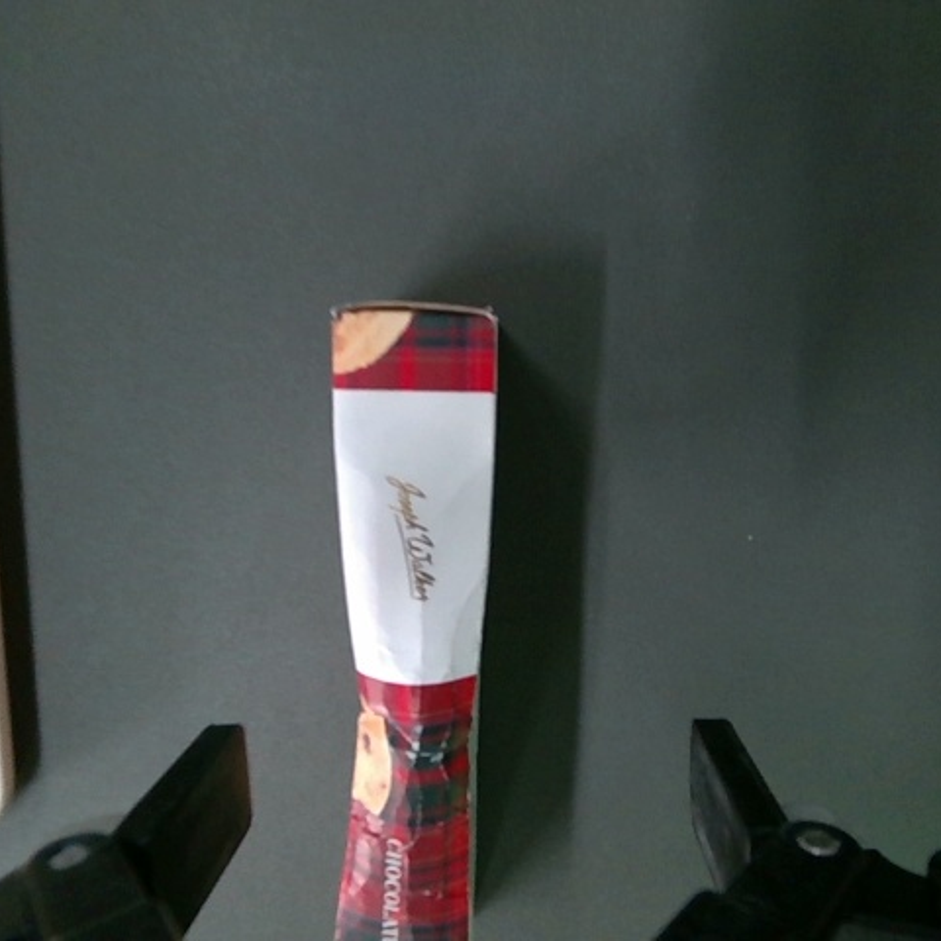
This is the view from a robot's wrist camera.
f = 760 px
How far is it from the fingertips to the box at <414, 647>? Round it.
3 centimeters.
